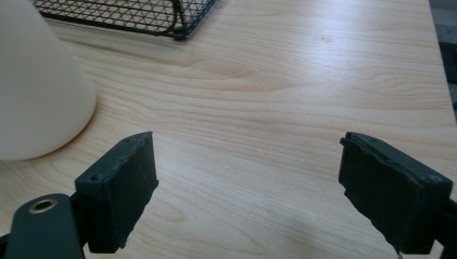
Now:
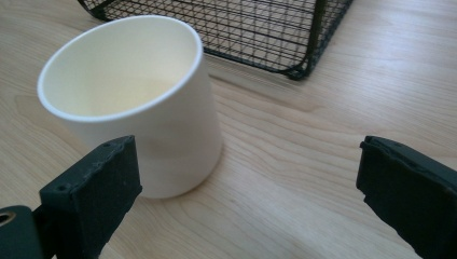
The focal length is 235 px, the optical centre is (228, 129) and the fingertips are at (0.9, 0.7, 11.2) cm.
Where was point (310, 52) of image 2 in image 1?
[180, 12]
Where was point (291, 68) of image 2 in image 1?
[168, 29]
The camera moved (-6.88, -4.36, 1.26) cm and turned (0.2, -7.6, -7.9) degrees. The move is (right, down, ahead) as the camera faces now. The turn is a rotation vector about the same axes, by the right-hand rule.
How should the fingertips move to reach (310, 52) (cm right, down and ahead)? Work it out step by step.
Match in image 1: (180, 12)
Lens distortion: small
Corrected for the turn = (180, 12) rotated by (-0.2, 7.6, 7.9) degrees = (228, 11)
Disparity in x = 228 - 310 = -82 px
Pixels from centre = 228 - 228 = 0 px
Depth = (focal length * move right - pixels from centre * move ahead) / disparity = (235 * (-6.88) - 0 * 1.26) / (-82) = (-1616.8 - 0) / (-82) = -1616.8 / (-82) = 19.7 cm
Right of the camera = (x - centre x) * depth / focal length = (310 - 228) * 19.7 / 235 = 6.9 cm
Down from the camera = (y - centre y) * depth / focal length = (52 - 129) * 19.7 / 235 = -6.5 cm
Offset = (right, down, depth) - fingertips = (6.9, -6.5, 19.7) - (0.9, 0.7, 11.2) = (6.0, -7.2, 8.5) cm
Would the fingertips close on that exact spot? no
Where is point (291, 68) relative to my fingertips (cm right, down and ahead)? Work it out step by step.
Match in image 1: (168, 29)
Lens distortion: small
Corrected for the turn = (168, 29) rotated by (-0.2, 7.6, 7.9) degrees = (214, 27)
Disparity in x = 214 - 291 = -77 px
Pixels from centre = 214 - 228 = -14 px
Depth = (focal length * move right - pixels from centre * move ahead) / disparity = (235 * (-6.88) - (-14) * 1.26) / (-77) = (-1616.8 - (-17.64)) / (-77) = -1599.16 / (-77) = 20.8 cm
Right of the camera = (x - centre x) * depth / focal length = (291 - 228) * 20.8 / 235 = 5.6 cm
Down from the camera = (y - centre y) * depth / focal length = (68 - 129) * 20.8 / 235 = -5.4 cm
Offset = (right, down, depth) - fingertips = (5.6, -5.4, 20.8) - (0.9, 0.7, 11.2) = (4.7, -6.1, 9.6) cm
Would the fingertips close on that exact spot? no
